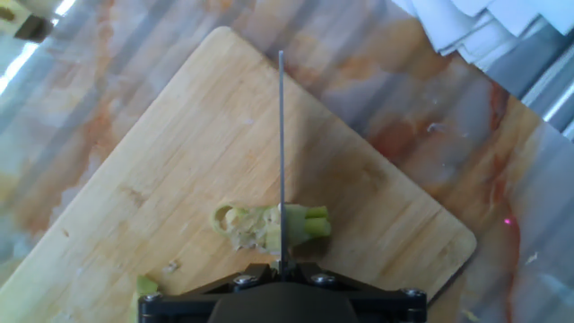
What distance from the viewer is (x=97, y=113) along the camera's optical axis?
293mm

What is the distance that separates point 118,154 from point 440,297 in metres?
0.26

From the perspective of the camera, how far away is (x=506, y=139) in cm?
29.4

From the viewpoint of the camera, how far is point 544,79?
29.3 centimetres

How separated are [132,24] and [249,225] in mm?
164

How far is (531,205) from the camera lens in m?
0.30

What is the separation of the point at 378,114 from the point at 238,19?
4.77 inches

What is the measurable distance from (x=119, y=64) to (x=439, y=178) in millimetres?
245

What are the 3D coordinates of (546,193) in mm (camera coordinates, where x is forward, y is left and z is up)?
(298, -188, -26)

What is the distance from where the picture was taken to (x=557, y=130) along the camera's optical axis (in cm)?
29.5

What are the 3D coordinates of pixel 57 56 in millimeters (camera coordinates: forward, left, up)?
(290, 165, 72)

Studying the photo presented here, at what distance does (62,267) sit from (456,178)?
288 millimetres

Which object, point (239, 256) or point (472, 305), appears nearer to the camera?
point (239, 256)

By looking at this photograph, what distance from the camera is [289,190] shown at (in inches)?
11.04

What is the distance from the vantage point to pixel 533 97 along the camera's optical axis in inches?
11.55

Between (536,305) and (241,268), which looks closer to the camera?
(241,268)

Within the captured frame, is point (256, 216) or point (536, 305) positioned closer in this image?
point (256, 216)

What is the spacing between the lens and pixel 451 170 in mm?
296

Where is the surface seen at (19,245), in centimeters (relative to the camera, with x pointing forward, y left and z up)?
(30.2, 20.1, -6.5)

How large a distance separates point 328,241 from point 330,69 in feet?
0.40

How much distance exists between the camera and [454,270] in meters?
0.29
